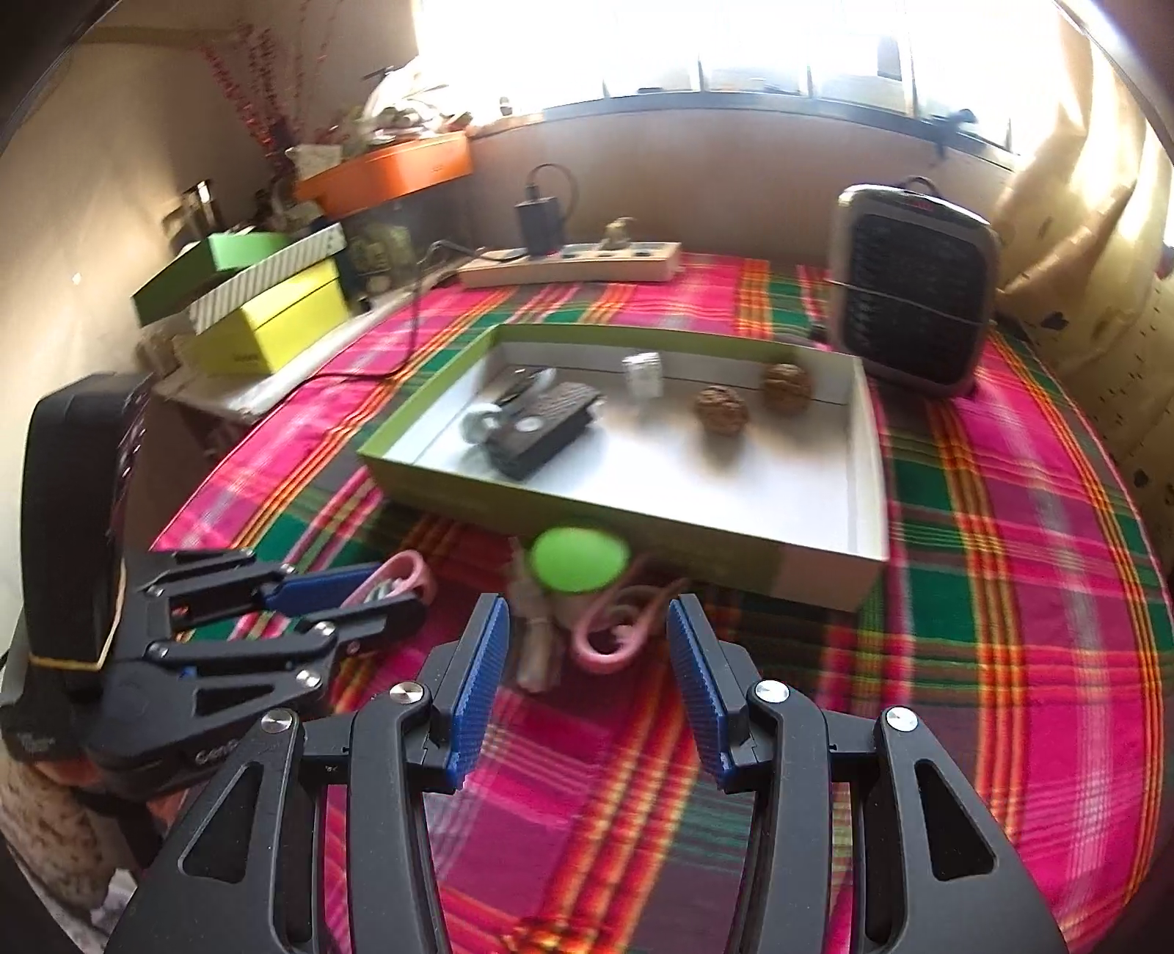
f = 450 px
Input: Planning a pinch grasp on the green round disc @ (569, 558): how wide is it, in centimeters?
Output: 3.4
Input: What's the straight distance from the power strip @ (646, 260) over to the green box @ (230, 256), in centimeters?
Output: 44.5
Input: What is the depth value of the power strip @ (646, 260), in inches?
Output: 15.9
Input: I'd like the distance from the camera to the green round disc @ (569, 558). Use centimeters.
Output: 15.5
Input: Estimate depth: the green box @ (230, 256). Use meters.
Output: 0.318
